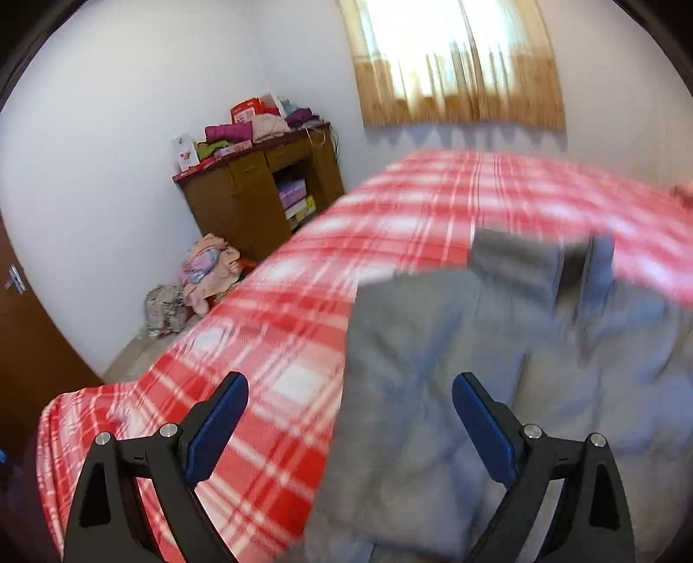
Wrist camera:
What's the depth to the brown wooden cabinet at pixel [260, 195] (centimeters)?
About 148.2 cm.

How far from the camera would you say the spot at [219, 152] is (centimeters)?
About 122.8 cm.

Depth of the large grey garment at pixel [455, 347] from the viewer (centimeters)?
About 19.0 cm.

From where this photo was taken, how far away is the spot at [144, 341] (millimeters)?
About 1360 mm.

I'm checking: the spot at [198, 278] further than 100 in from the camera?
No.

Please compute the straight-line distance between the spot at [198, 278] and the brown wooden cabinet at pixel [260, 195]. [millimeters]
About 635 mm.

